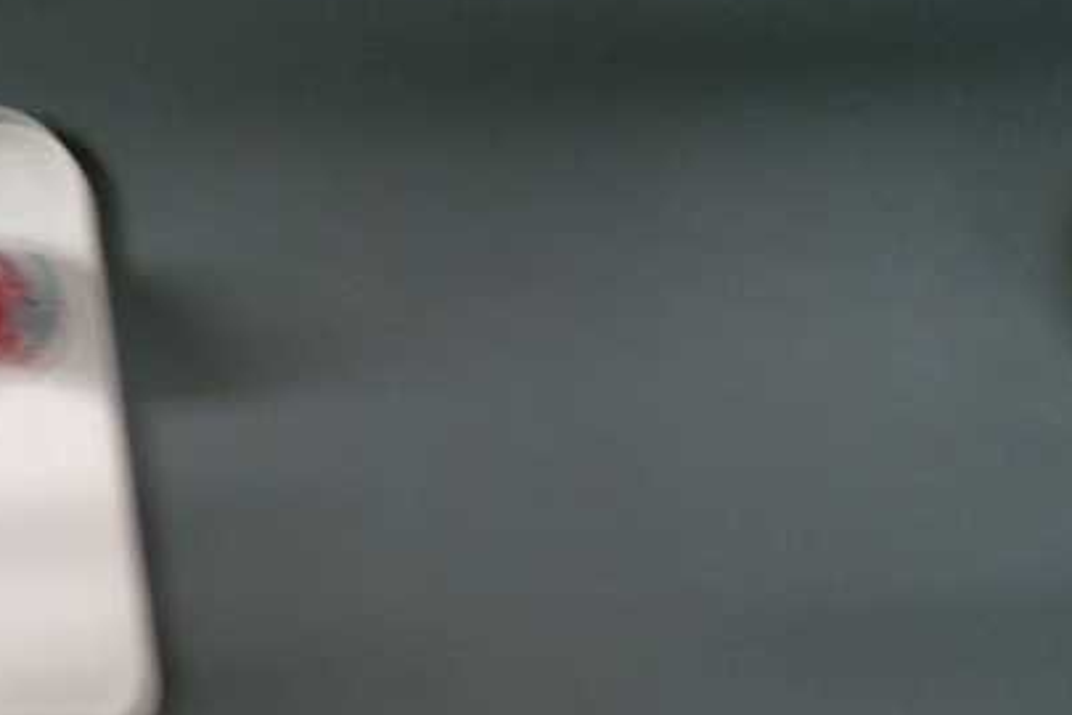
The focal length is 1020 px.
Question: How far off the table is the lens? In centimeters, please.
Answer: 42.2

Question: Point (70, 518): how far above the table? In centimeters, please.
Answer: 0.0

